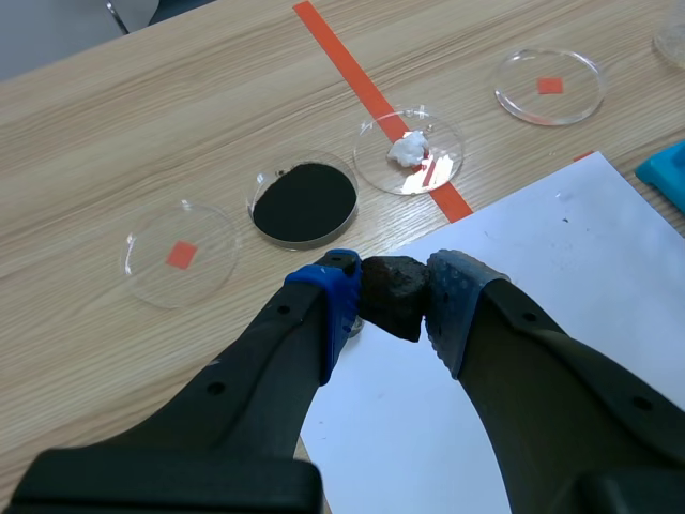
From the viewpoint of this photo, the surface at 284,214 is 12.9 in away.
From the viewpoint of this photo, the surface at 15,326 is 12.2 in away.
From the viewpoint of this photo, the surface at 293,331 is 3.9 in away.
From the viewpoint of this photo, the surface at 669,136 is 13.1 in away.
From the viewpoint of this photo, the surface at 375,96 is 15.0 in away.
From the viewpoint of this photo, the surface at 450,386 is 10.3 in away.
